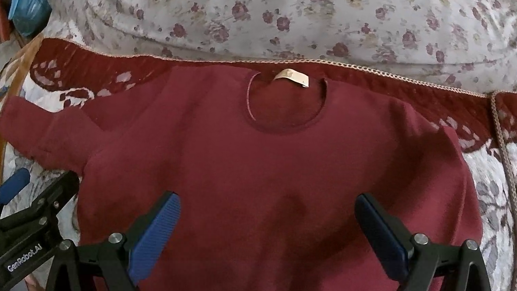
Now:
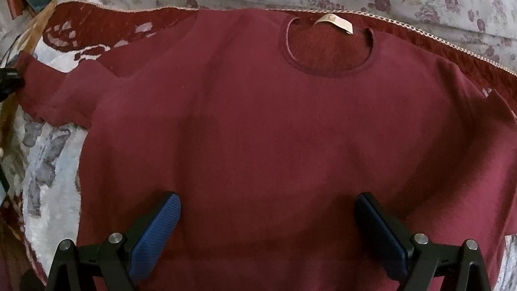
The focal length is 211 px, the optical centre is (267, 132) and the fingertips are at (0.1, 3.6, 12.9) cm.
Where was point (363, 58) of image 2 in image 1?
[315, 111]
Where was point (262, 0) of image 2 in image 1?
[229, 52]
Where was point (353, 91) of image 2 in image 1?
[305, 144]
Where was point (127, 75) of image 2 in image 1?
[110, 129]
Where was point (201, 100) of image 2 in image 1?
[176, 158]
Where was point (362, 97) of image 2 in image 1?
[311, 150]
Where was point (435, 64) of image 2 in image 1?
[387, 106]
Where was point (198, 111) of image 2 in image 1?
[173, 166]
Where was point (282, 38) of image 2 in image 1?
[243, 98]
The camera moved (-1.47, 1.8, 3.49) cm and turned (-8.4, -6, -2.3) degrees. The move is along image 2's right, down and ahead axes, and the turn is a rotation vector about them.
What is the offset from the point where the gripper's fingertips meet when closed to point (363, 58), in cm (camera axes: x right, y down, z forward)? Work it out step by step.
Same point in image 1: (315, 111)
Lens distortion: too large to triangulate
Depth ≈ 17.7 cm
Right of the camera ≈ 9.0 cm
Down from the camera ≈ -7.0 cm
From the fingertips = (right, down, depth) - fingertips = (9.0, -7.0, 17.7) - (0.1, 3.6, 12.9) = (8.9, -10.6, 4.8) cm
Between the fingers? no
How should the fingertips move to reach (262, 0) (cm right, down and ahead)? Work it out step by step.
Same point in image 1: (229, 52)
Lens distortion: too large to triangulate
Depth ≈ 26.4 cm
Right of the camera ≈ -0.8 cm
Down from the camera ≈ -19.1 cm
From the fingertips = (right, down, depth) - fingertips = (-0.8, -19.1, 26.4) - (0.1, 3.6, 12.9) = (-0.9, -22.7, 13.5) cm
Between the fingers? no
